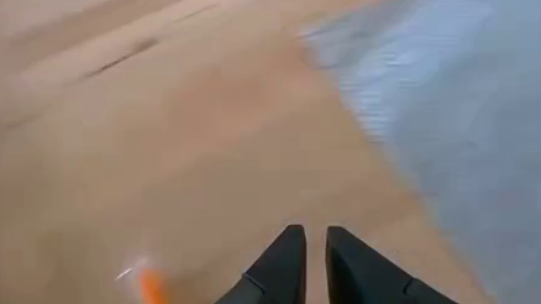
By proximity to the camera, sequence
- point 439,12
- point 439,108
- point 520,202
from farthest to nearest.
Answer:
point 439,12 > point 439,108 > point 520,202

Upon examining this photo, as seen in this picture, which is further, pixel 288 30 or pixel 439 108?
pixel 288 30

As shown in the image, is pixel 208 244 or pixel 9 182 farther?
pixel 9 182

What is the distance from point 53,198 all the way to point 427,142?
18.8 centimetres

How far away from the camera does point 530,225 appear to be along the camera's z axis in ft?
0.575

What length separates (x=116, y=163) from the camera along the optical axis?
0.675 ft

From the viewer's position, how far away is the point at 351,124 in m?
0.204

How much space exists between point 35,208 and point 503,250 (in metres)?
0.223

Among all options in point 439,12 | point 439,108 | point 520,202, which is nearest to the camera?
point 520,202

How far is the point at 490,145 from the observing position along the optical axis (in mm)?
193

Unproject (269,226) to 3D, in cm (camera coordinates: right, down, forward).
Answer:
(0.0, 3.5, 18.6)

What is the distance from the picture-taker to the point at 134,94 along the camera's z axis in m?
0.222

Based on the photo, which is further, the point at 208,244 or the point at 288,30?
the point at 288,30

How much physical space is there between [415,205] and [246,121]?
3.68 inches

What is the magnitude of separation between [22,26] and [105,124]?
93mm

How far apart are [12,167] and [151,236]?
0.282ft

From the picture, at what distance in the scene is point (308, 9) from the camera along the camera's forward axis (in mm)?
237

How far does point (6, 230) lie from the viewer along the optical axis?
0.641ft

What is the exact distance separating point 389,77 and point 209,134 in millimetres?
100

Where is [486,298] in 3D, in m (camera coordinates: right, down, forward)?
(0.093, 0.063, 0.165)

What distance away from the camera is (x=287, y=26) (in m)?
0.233

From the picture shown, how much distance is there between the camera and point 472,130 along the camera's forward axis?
7.74 inches

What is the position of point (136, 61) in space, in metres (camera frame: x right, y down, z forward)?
(-0.075, -0.051, 0.231)
